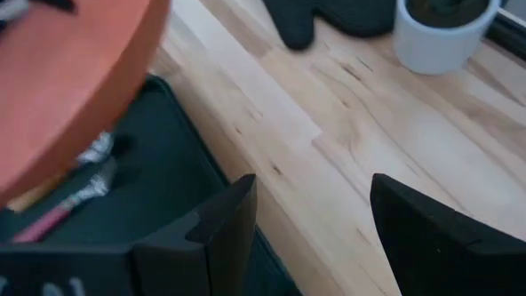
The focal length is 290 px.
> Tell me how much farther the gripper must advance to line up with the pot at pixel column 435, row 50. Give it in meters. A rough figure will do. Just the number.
0.23
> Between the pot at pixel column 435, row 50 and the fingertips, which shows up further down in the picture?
the fingertips
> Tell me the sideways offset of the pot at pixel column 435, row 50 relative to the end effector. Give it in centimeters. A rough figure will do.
right 15
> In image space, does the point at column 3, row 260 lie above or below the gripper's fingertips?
below
